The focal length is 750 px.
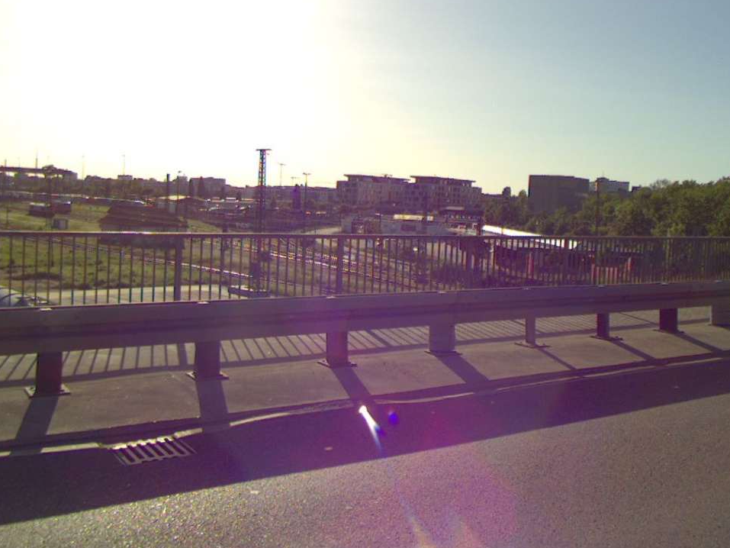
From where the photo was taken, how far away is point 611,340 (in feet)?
29.7

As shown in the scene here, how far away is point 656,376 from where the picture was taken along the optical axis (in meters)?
7.66

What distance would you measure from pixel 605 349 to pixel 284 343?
3.60 metres

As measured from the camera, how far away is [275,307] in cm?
645

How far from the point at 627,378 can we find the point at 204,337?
4087mm

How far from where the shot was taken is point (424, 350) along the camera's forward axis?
25.5 feet

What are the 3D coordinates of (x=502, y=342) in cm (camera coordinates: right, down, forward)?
(148, 71, 841)

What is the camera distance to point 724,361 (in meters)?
8.62

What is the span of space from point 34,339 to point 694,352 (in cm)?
713

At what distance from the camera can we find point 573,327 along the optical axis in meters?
9.69

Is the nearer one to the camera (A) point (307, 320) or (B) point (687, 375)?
(A) point (307, 320)

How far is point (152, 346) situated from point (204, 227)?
7.72ft

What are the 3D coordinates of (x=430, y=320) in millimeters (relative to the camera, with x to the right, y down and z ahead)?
(664, 462, 7913)

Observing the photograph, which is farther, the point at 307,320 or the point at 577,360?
the point at 577,360

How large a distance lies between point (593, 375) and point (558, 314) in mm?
3032

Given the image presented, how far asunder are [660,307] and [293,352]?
5.45m

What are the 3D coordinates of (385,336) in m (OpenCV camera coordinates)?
(0.21, 0.65, 8.30)

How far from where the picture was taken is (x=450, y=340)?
26.4ft

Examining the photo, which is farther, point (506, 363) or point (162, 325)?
point (506, 363)

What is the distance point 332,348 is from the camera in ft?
23.4

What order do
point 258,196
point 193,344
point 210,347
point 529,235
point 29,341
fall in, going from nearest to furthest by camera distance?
point 29,341 < point 210,347 < point 193,344 < point 529,235 < point 258,196

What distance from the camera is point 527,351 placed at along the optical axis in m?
8.09

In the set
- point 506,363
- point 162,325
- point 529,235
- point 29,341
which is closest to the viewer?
point 29,341
